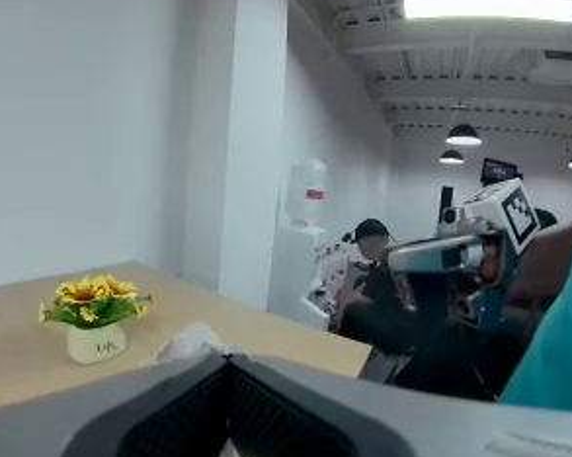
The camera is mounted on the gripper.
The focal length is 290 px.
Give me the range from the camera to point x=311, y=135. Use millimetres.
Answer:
Somewhere near 2558 mm.
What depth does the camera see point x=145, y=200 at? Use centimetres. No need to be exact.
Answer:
Depth: 114 cm.
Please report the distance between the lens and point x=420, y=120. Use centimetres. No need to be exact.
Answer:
Somewhere near 495 cm.
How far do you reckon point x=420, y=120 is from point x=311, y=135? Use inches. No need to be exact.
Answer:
Approximately 133 in.
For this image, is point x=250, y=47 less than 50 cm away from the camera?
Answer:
No
